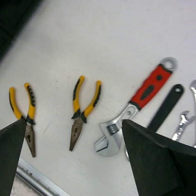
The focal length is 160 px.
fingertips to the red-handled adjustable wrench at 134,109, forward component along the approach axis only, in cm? 12 centimetres.
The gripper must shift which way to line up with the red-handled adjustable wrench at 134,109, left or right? Confirmed: right.
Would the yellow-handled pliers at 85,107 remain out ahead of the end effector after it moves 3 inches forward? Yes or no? yes
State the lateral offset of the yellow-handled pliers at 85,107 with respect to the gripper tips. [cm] Looks like 3 centimetres to the right.
